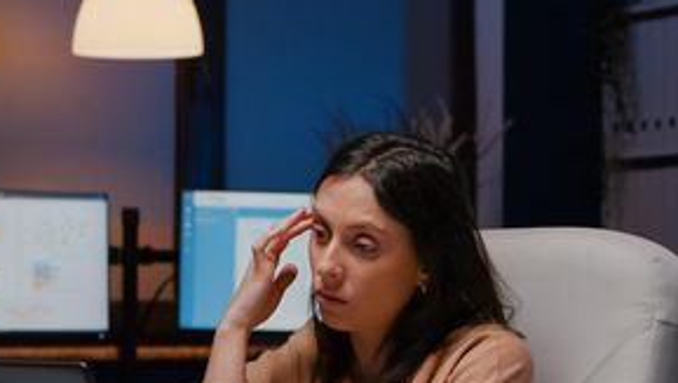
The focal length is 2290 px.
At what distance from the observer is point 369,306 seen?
2688 millimetres

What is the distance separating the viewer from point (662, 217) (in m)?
5.92

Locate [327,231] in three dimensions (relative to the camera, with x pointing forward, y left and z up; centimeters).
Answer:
(270, 1, -5)

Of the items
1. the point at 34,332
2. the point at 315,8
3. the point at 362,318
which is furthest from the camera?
the point at 315,8

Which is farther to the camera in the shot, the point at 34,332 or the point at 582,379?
the point at 34,332

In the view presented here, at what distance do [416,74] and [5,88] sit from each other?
3.89 feet

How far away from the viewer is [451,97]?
663cm

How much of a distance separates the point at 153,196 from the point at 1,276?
3.51ft

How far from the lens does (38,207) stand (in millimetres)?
5440

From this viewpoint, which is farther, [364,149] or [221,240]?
[221,240]

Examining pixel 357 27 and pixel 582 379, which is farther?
pixel 357 27

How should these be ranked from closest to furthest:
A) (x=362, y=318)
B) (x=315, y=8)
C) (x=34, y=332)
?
(x=362, y=318)
(x=34, y=332)
(x=315, y=8)

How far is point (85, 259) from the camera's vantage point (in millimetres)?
5491

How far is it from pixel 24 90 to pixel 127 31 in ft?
2.56

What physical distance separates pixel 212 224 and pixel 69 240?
35 cm

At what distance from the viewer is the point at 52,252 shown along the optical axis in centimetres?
545

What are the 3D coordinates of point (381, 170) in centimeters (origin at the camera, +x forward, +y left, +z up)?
(271, -5, 2)

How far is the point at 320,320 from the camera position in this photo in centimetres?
281

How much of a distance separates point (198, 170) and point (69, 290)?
40.4 inches

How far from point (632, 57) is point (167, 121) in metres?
1.31

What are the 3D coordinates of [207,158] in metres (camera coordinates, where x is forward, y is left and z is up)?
(6.43, 0.37, 0.09)

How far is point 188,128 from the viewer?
6434 mm

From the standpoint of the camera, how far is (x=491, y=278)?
279cm
